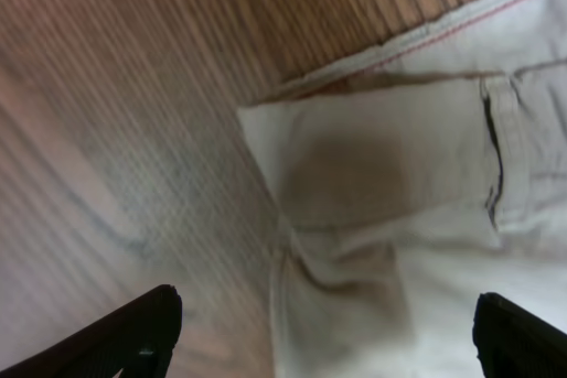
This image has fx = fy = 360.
Please report the distance between the fingertips and the fabric at x=445, y=206. Use cm. -> Approximately 7.7 cm.
